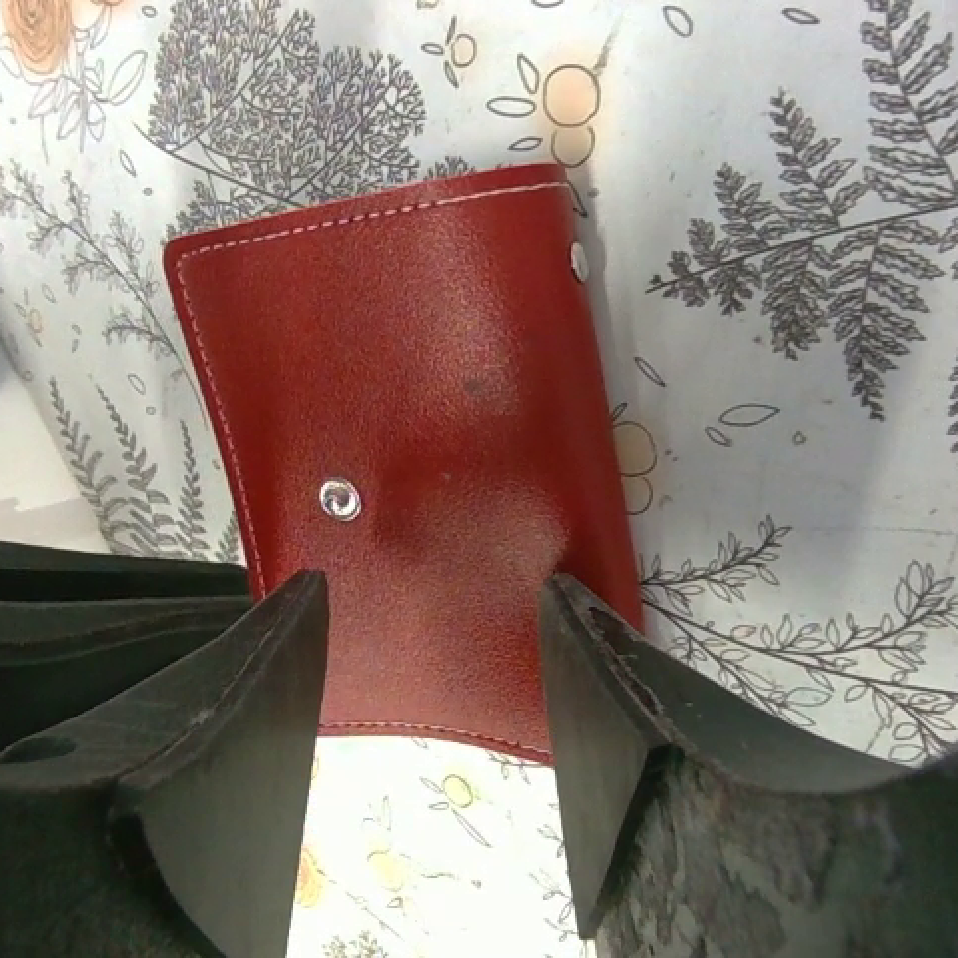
The TCP must translate sideways to align with the wallet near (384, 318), by 0.8 cm left.
The axial distance from the jaws to the wallet is 3.4 cm.
